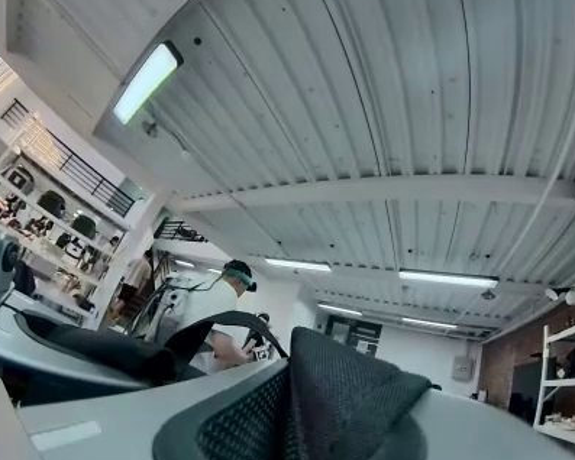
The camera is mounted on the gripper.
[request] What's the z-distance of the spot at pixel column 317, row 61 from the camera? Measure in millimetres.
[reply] 1300 millimetres
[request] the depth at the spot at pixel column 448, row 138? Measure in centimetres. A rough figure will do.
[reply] 136 centimetres
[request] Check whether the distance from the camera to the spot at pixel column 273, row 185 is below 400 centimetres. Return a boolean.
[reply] true
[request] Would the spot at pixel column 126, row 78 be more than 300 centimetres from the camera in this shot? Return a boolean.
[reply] false
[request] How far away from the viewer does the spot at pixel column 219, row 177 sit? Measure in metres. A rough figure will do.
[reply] 2.87 metres
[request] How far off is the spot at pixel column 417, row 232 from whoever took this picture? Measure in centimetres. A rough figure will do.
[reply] 236 centimetres
